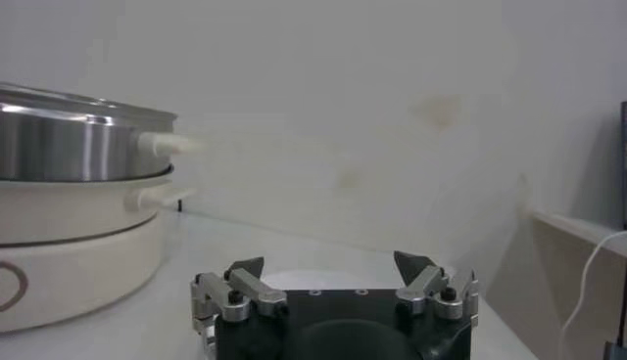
Is the camera closer to pixel (352, 296) than to the steamer at (74, 202)? Yes or no? -> yes
Pixel (102, 343) is less than 72 cm from camera, true? Yes or no? -> yes
Depth estimate for pixel (577, 120), please. -> 65.2 cm
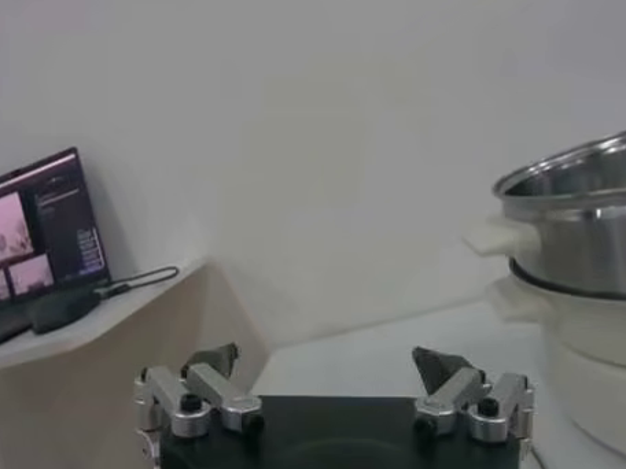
Is the camera closer to pixel (404, 15) than to pixel (164, 262)? Yes or no? -> yes
Pixel (488, 280) is less than 30 cm from camera, true? Yes or no? -> no
Depth estimate for pixel (70, 296), please. -> 61.6 cm
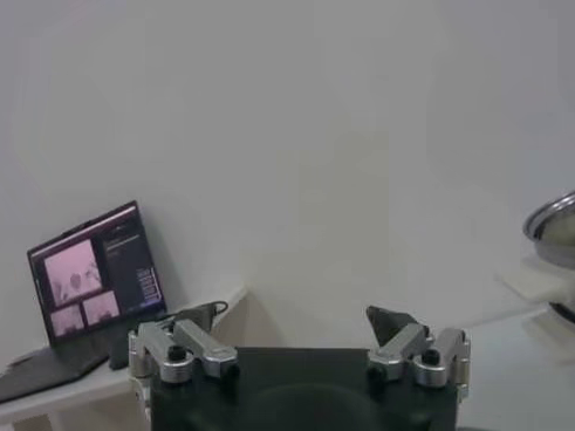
Is the camera closer to pixel (549, 121) than to pixel (230, 169)? Yes or no? -> yes
The laptop at (96, 275) is less than 200 cm from camera, true? Yes or no? -> yes
Depth estimate for pixel (476, 337), please. -> 64.9 cm
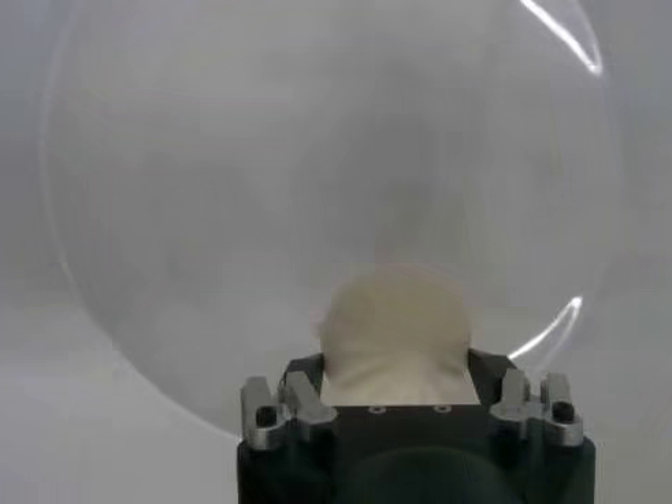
Is the camera closer to pixel (457, 256) than to pixel (151, 70)? Yes or no? -> no
The plate at (278, 178) is less than 10 cm from camera, true? Yes or no? -> no
Depth estimate for pixel (526, 85), please. -> 26.1 cm
